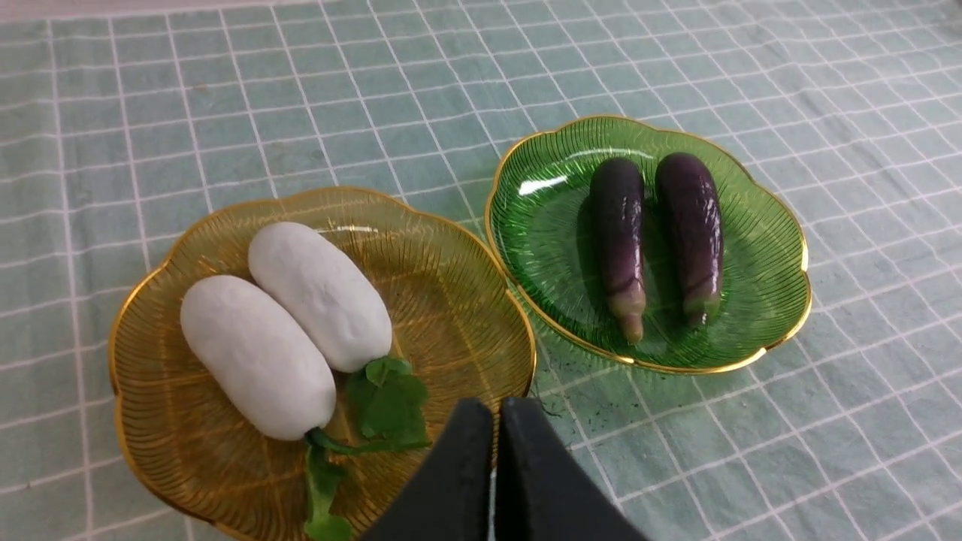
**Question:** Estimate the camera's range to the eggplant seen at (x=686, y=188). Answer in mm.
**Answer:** 543mm

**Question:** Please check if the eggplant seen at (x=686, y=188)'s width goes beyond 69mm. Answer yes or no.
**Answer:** No

